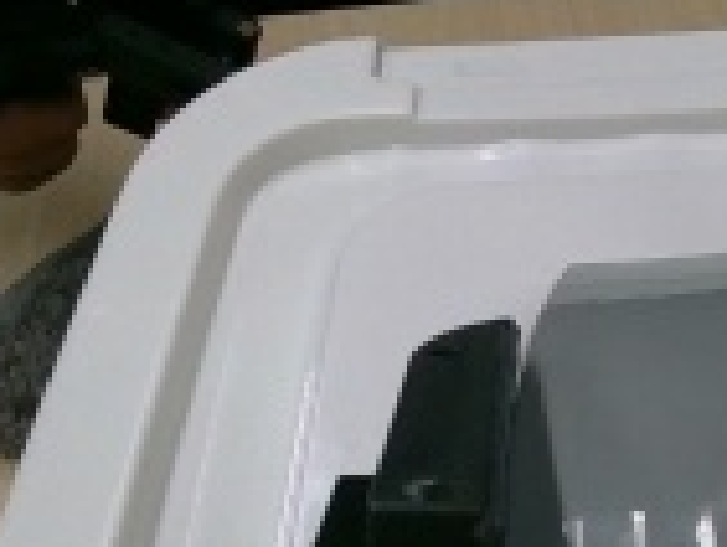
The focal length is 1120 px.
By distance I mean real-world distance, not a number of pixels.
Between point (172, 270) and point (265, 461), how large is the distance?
4.2cm

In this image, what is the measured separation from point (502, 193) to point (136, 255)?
5.3 centimetres

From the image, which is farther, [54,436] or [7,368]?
[7,368]

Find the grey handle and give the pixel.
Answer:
(672, 487)

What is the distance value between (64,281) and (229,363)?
0.893ft

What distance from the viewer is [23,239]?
0.49 m

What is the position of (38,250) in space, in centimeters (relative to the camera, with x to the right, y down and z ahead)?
(-13.1, -0.9, 48.6)

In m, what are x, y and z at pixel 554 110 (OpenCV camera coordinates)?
(0.029, -0.025, 0.170)

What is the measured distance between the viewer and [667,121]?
0.550 ft

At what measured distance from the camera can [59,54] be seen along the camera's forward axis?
1.217 ft

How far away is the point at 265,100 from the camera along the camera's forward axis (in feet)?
0.61

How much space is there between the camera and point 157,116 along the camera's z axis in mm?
383

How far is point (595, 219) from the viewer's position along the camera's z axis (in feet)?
0.52

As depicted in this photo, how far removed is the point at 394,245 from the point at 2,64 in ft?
0.79

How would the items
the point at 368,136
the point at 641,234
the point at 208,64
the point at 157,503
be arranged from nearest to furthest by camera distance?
the point at 157,503
the point at 641,234
the point at 368,136
the point at 208,64

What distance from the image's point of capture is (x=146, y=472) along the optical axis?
128 mm

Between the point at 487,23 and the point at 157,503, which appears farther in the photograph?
the point at 487,23

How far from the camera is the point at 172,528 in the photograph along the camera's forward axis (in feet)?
0.41
